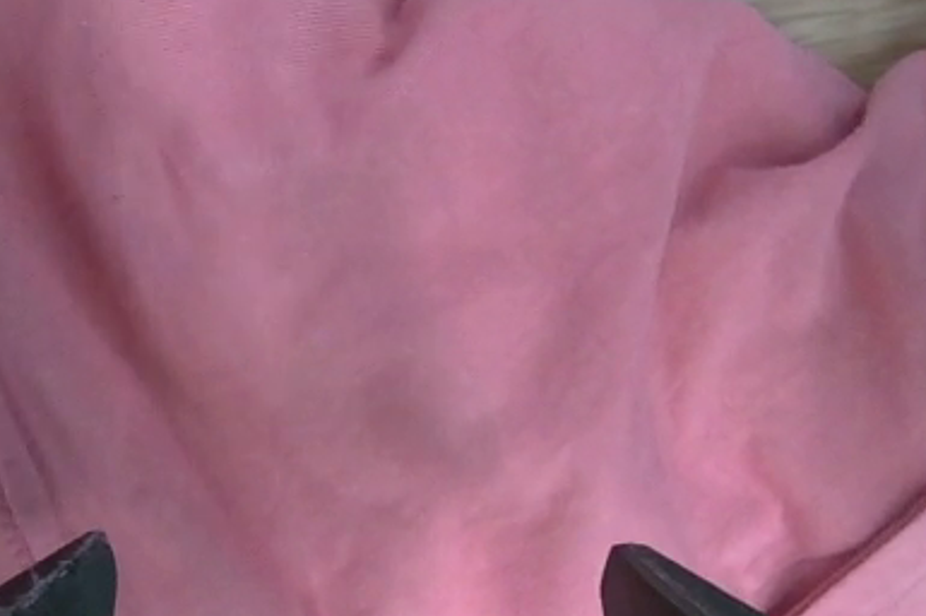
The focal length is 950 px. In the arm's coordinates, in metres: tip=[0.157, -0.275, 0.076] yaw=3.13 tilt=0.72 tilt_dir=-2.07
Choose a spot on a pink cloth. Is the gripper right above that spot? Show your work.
Pink cloth: pixel (61, 203)
Spot straight below the gripper: (272, 481)
Gap right in the picture ≈ -0.038 m
Gap up in the picture ≈ 0.056 m
Picture right, in the arm's axes = (cos(yaw), sin(yaw)) = (cos(3.13), sin(3.13)) = (-1.000, 0.012)
Picture up, in the arm's axes = (-sin(yaw), cos(yaw)) = (-0.012, -1.000)
Move = gap right × picture right + gap up × picture up = -0.038 × (-1.000, 0.012) + 0.056 × (-0.012, -1.000) = (0.037, -0.056) m
Goal = tip + move = (0.157, -0.275) + (0.037, -0.056) = (0.194, -0.331) m
Distance to move = √(0.037² + (-0.056)²) = 0.067 m
Lined up (within 0.02 m)? 0.067 ≥ 0.02, so no
